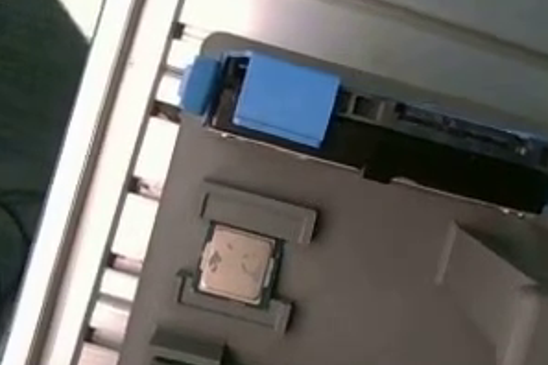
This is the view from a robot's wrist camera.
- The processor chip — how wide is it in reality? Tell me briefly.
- Roughly 3.5 cm.
